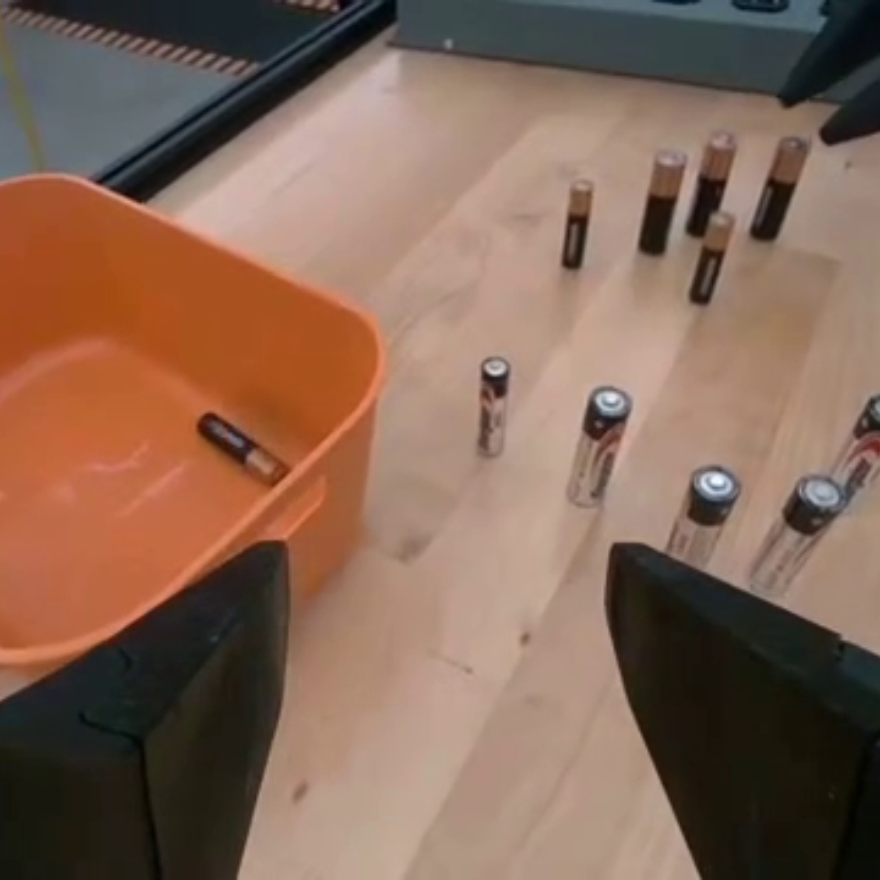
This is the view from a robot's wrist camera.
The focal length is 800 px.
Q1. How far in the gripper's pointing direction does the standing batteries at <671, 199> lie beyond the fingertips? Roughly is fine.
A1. Roughly 29 cm.

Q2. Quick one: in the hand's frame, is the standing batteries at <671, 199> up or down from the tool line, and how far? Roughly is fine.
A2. Move the gripper 4 cm up.

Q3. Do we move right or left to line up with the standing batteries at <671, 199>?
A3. It's right for the standing batteries at <671, 199>.

